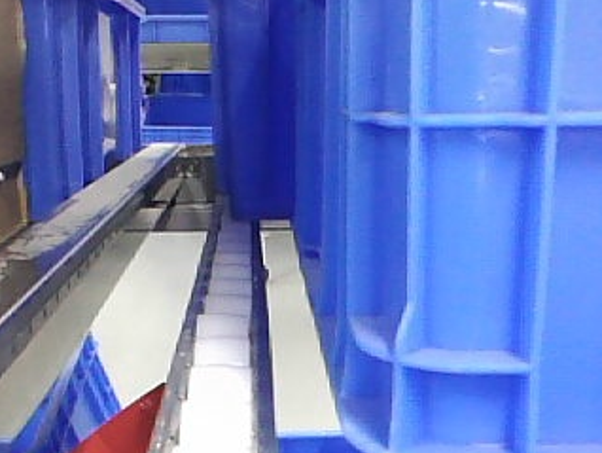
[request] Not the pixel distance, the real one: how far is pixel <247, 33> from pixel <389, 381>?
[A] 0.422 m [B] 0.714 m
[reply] A
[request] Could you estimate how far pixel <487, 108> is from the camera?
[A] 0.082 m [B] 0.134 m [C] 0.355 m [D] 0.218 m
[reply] D
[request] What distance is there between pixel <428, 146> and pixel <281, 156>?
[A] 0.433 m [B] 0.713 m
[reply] A
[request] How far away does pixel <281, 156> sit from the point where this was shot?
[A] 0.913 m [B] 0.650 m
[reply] B
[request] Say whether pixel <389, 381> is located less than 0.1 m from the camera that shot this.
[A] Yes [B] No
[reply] B
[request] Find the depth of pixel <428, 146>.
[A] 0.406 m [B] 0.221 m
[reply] B
